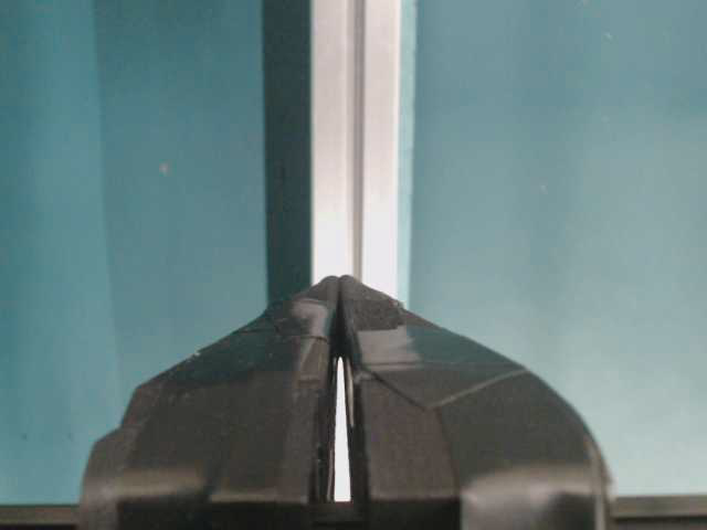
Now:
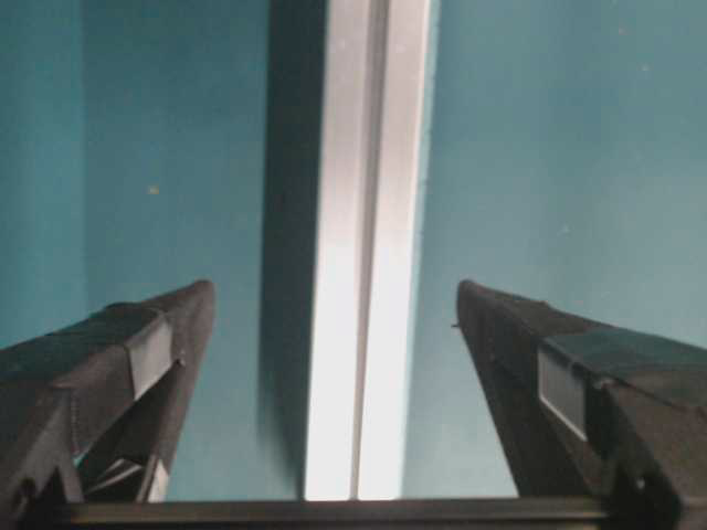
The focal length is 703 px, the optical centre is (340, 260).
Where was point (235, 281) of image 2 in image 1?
[243, 247]
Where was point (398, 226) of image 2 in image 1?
[386, 188]
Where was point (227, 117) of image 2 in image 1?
[226, 98]
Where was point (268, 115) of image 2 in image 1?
[264, 94]
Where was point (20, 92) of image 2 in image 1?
[41, 86]
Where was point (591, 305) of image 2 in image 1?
[570, 253]
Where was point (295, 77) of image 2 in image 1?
[286, 59]
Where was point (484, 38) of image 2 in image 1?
[455, 12]
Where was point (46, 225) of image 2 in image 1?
[71, 206]
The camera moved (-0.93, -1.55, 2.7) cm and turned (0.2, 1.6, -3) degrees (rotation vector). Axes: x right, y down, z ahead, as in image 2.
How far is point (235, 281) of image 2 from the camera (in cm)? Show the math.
Same point in image 1: (243, 247)
Lens distortion: small
Corrected for the turn = (243, 247) rotated by (-0.2, -1.6, 3) degrees = (224, 244)
Shift in y = 244 - 281 = -37 px
Pixels from centre = 244 - 260 = -16 px
Depth = (focal length · move down - pixels from centre · move ahead) / shift = (703 · (-1.55) - (-16) · 2.7) / (-37) = (-1089.65 - (-43.2)) / (-37) = -1046.45 / (-37) = 28.3 cm
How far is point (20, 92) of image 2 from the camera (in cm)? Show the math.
Same point in image 1: (41, 86)
Lens distortion: small
Corrected for the turn = (41, 86) rotated by (-0.2, -1.6, 3) degrees = (27, 70)
Shift in y = 70 - 92 = -22 px
Pixels from centre = 70 - 260 = -190 px
Depth = (focal length · move down - pixels from centre · move ahead) / shift = (703 · (-1.55) - (-190) · 2.7) / (-22) = (-1089.65 - (-513)) / (-22) = -576.65 / (-22) = 26.2 cm
